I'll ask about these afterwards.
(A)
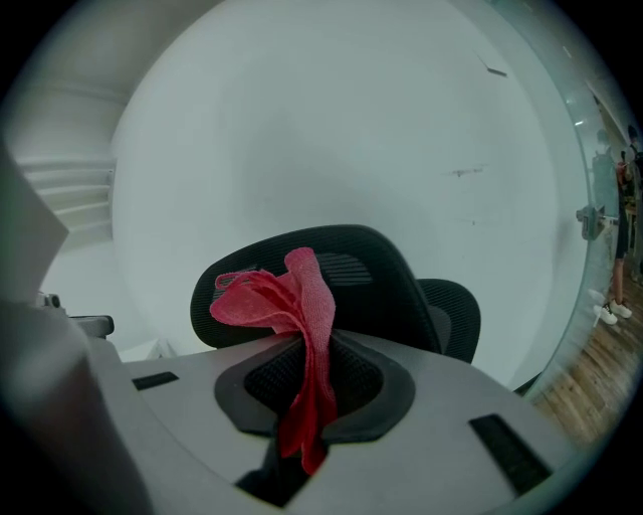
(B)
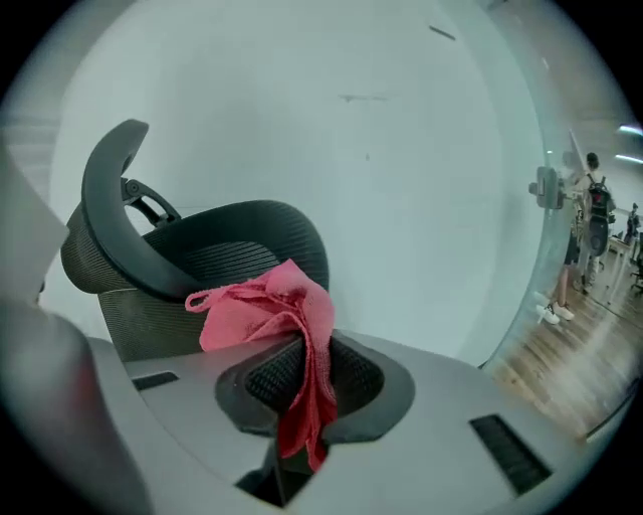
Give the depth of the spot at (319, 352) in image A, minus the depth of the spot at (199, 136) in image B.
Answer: -8.0cm
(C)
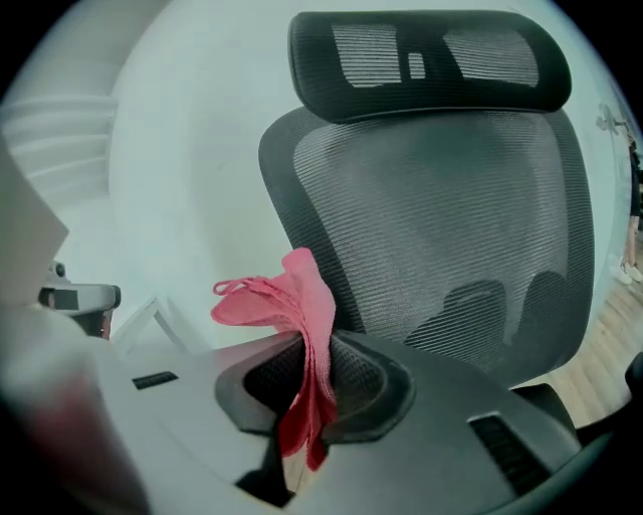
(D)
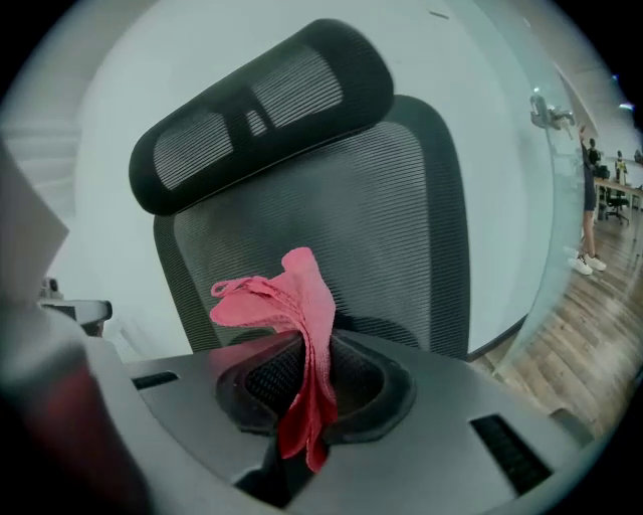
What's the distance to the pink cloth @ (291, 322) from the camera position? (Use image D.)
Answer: 9.9cm
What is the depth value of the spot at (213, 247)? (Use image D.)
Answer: 21.1cm
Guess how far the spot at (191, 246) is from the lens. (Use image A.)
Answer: 38.9cm
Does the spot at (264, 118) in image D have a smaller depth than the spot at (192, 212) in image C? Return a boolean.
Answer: true
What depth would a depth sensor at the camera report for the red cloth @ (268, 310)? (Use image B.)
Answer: 10.5cm
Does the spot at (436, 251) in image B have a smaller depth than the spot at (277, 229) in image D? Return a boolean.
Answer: false
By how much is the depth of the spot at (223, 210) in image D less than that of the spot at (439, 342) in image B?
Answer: 10.5cm
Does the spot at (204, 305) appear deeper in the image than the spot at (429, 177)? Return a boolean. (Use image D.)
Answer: true
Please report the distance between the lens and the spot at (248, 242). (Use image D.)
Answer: 19.7cm
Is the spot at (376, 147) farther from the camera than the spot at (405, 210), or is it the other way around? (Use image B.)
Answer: the spot at (405, 210)
